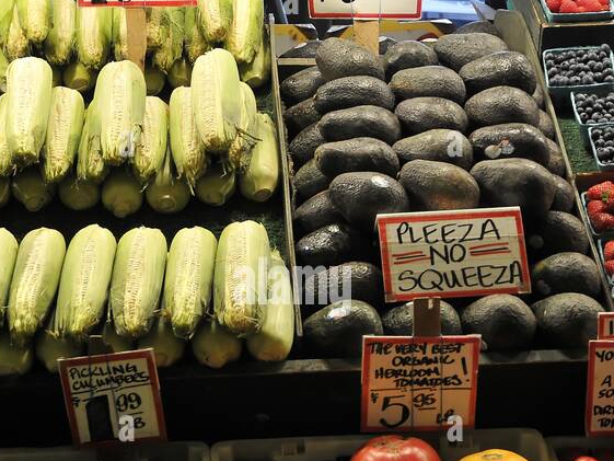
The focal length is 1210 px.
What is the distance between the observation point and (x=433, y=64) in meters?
3.45

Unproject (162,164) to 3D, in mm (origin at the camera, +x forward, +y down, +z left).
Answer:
(2985, -160, 355)

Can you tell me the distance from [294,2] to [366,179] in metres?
5.16

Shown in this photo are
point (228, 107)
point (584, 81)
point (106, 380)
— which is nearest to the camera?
point (106, 380)

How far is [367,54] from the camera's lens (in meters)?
3.41

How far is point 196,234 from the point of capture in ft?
9.01

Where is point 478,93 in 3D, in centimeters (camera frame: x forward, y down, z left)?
(329, -36, -46)

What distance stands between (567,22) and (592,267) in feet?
4.52

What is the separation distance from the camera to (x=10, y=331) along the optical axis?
2.55 meters

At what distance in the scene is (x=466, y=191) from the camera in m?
2.85

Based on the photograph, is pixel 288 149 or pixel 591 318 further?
pixel 288 149

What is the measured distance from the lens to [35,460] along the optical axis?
2.50m

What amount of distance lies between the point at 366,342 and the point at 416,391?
0.54ft

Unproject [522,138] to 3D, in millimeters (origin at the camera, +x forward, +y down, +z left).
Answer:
(3022, -225, -533)

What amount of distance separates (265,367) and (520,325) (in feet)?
1.82

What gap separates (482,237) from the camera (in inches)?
97.6

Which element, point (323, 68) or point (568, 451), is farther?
point (323, 68)

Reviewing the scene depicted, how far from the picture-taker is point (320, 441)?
8.37 ft

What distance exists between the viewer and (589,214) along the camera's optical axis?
3.07 metres

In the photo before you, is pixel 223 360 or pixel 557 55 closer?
pixel 223 360

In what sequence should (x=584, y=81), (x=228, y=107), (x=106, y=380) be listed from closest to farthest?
(x=106, y=380), (x=228, y=107), (x=584, y=81)

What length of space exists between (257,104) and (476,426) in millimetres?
1182

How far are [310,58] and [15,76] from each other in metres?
1.02
